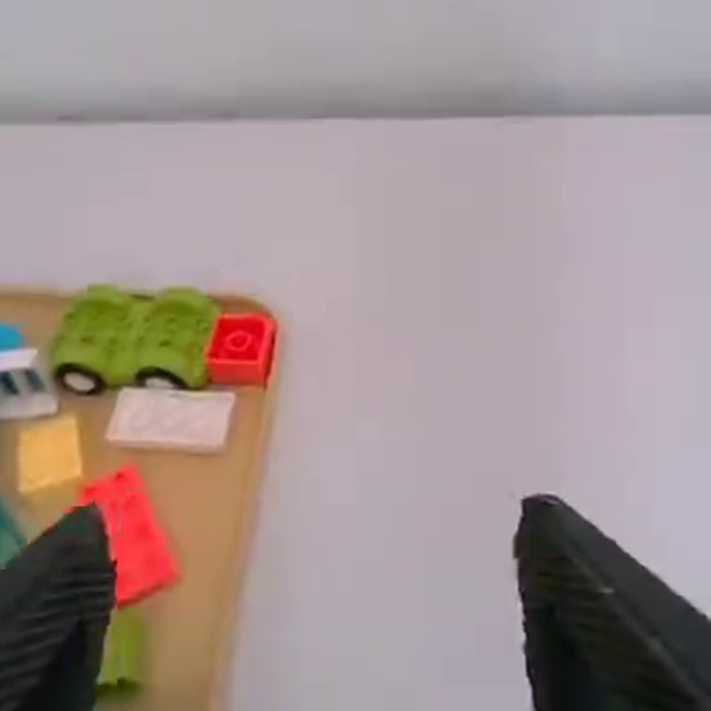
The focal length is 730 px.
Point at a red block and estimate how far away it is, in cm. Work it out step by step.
Location: (242, 348)
Endpoints: (240, 313), (240, 384)
Size in the image = 384 - 313 = 71 px
Actual size ~ 4.1 cm
Distance from the camera = focal length * actual size / size in the image = 730 * 4.1 / 71 = 42.2 cm
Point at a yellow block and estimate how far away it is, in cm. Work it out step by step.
Location: (49, 456)
Endpoints: (17, 458), (80, 450)
Size in the image = sqrt((80 - 17)**2 + (458 - 450)**2) = 64 px
Actual size ~ 3.3 cm
Distance from the camera = focal length * actual size / size in the image = 730 * 3.3 / 64 = 37.6 cm
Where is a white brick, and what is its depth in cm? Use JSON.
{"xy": [170, 417], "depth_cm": 38.7}
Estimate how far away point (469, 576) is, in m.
0.329
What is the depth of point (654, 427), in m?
0.364
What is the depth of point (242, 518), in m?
0.357
